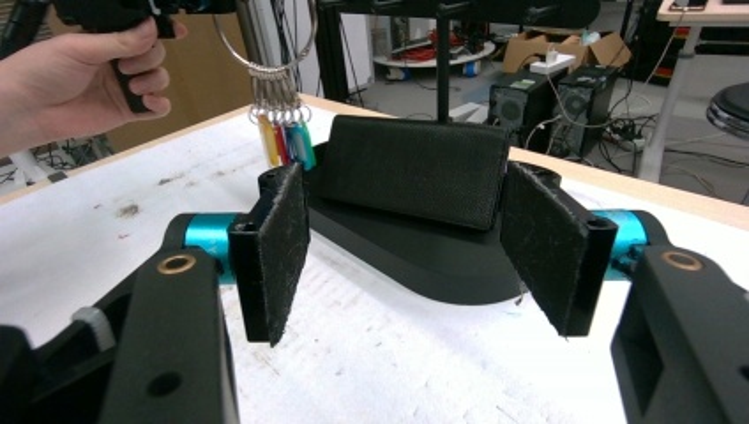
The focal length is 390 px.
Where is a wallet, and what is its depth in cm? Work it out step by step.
Pixel: (414, 168)
Edge pixels: (404, 215), (422, 121)
Size in pixels = sqrt((422 - 404)^2 + (215 - 121)^2) = 96 px
Real size ≈ 9.2 cm
Depth = focal length * real size / size in pixels = 390 * 9.2 / 96 = 37.4 cm
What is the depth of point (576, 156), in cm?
163.5
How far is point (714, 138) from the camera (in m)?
1.713
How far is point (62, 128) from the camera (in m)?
0.317
